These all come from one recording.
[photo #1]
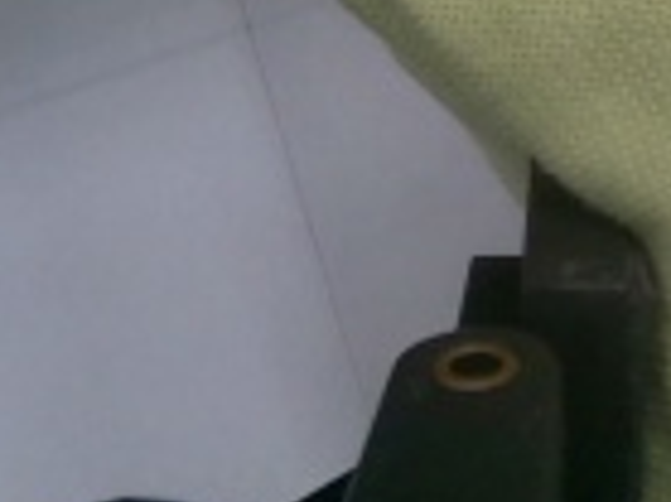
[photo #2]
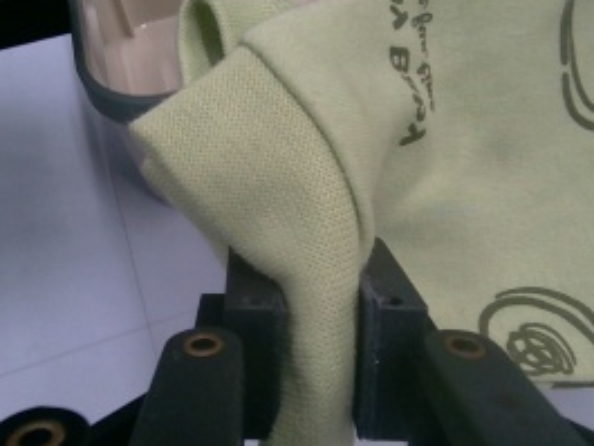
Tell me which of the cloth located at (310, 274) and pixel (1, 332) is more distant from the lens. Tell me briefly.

Pixel (1, 332) is deeper.

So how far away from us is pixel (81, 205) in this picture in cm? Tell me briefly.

Looks like 27.4 cm.

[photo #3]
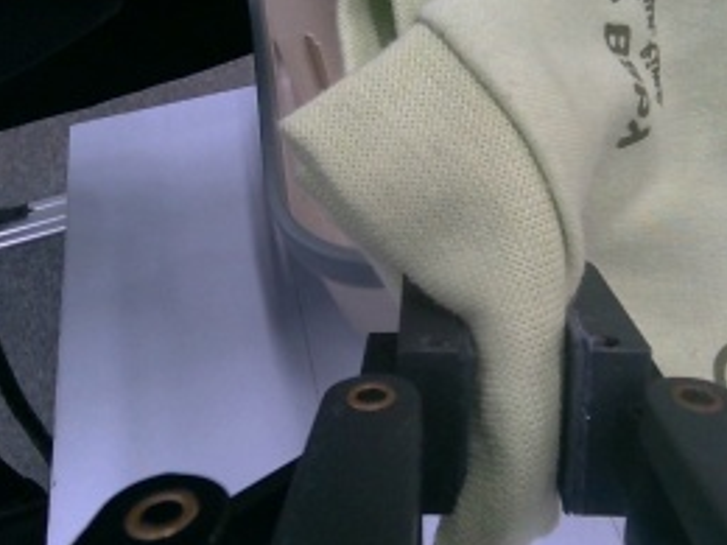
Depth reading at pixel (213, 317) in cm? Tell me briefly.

Close to 27.8 cm.

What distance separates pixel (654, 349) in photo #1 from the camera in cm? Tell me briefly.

Somewhere near 8.2 cm.

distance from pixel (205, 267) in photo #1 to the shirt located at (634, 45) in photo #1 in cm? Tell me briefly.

Around 17.1 cm.

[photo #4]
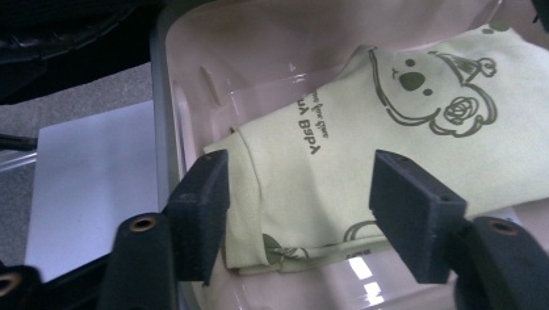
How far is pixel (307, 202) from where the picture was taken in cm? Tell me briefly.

It's roughly 15.1 cm from the lens.

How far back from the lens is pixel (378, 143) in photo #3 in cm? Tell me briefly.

Pixel (378, 143) in photo #3 sits about 8.0 cm away.

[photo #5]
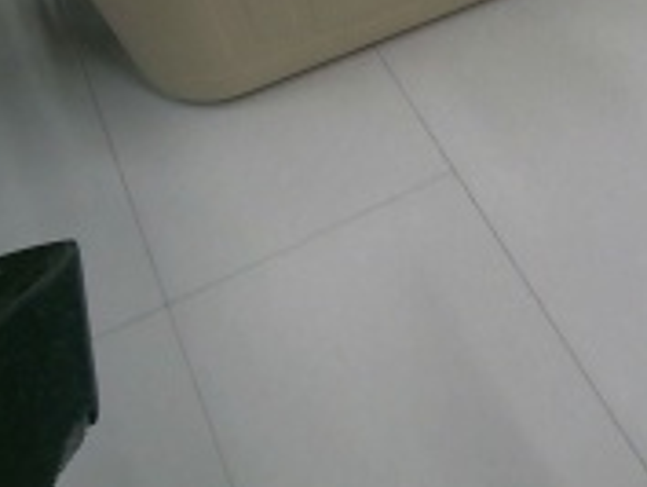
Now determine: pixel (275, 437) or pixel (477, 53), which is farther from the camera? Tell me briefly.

Pixel (477, 53) is more distant.

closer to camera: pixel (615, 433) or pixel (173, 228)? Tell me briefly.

Pixel (615, 433) is nearer.

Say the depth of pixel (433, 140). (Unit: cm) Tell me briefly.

Looks like 24.2 cm.

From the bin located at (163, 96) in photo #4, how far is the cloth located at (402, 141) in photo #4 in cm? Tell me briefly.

It comes to 13.0 cm.

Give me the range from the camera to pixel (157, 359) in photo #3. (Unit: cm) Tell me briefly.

Pixel (157, 359) in photo #3 sits about 27.2 cm away.

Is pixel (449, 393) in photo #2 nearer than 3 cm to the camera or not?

No.

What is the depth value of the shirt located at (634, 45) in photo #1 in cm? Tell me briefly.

Depth: 7.7 cm.

